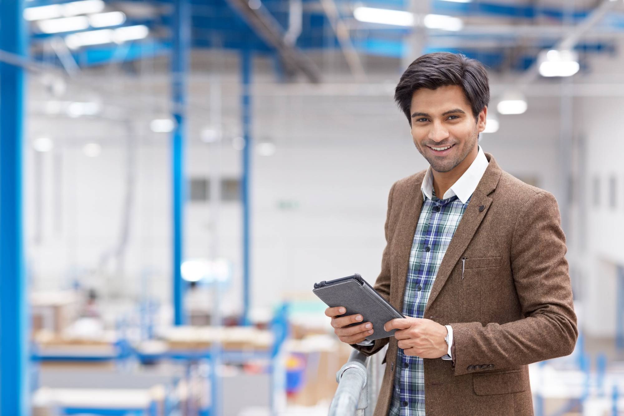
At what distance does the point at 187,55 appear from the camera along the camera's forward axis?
9.20 metres

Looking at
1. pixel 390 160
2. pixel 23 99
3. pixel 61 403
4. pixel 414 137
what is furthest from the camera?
pixel 390 160

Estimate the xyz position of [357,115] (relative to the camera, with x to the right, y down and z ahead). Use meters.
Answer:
(0.75, -1.53, 10.16)

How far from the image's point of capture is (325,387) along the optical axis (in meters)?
7.82

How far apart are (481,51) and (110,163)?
20.3 ft

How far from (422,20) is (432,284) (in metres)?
3.75

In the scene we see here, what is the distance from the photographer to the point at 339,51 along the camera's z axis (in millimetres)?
12711

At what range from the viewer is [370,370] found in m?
1.52

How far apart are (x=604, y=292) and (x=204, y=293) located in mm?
7635

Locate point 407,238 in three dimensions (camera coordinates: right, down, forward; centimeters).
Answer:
(21, 7, 136)

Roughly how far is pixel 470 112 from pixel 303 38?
1017 centimetres

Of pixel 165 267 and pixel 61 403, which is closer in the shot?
pixel 61 403

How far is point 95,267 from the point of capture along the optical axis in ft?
35.8

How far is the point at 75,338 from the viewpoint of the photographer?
26.3ft

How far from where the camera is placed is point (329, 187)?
9.84 meters

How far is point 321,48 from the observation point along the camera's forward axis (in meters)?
11.9

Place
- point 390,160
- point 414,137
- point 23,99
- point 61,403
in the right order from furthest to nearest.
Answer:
point 390,160 → point 61,403 → point 23,99 → point 414,137

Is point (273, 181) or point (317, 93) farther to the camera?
point (273, 181)

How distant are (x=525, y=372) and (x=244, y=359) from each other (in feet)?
20.9

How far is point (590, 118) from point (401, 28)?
348cm

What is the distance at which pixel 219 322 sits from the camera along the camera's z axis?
597 cm

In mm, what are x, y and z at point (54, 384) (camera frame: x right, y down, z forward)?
(-2893, 1979, 6938)

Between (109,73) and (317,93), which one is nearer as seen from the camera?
(317,93)
